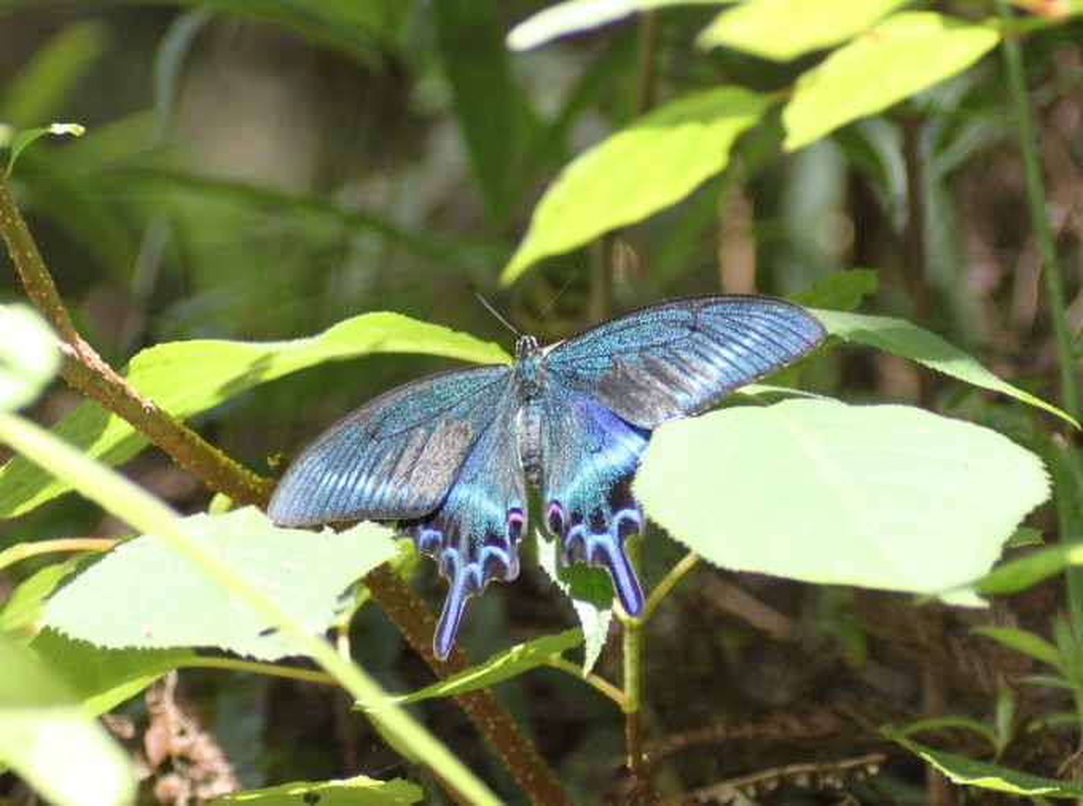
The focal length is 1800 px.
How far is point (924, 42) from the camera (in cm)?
28.5
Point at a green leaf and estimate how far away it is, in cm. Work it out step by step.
Position in the image: (841, 492)
Opposite edges: (637, 480), (1036, 505)
Size in the image = √((1036 − 637)² + (505 − 480)²) = 400 px
Actual size ≈ 7.2 cm
Distance = focal length × actual size ÷ size in the image = 1800 × 7.2 ÷ 400 = 32.4 cm
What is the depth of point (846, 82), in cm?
28.4
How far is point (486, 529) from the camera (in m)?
0.427
